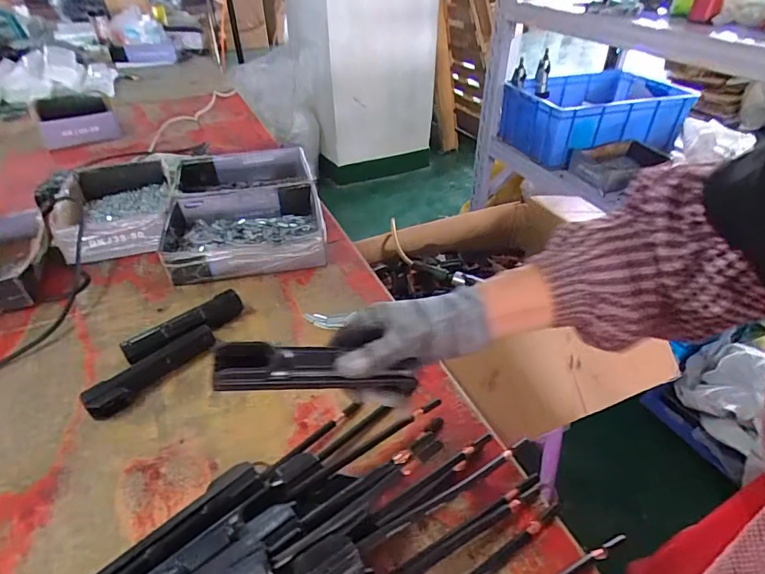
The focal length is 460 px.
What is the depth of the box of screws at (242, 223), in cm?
84.5
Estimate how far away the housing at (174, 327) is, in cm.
61.1
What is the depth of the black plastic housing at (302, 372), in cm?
35.3
